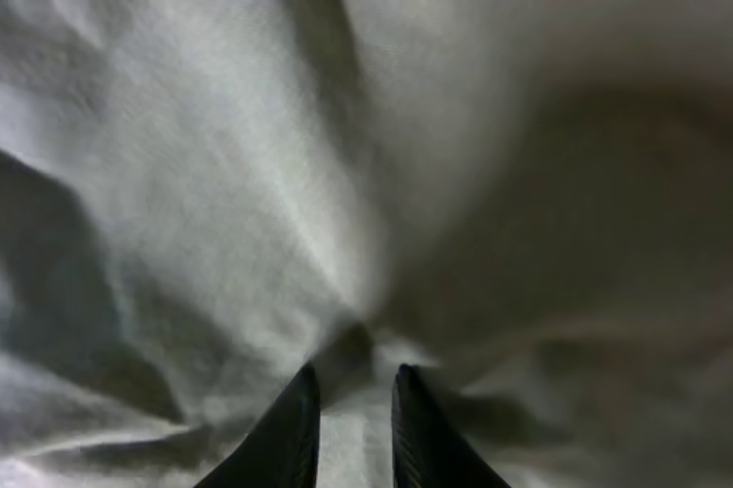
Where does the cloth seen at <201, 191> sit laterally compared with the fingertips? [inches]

left 1.4 inches

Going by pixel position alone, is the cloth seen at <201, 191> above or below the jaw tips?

above

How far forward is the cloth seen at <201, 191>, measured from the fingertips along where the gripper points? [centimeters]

approx. 2.3 centimeters

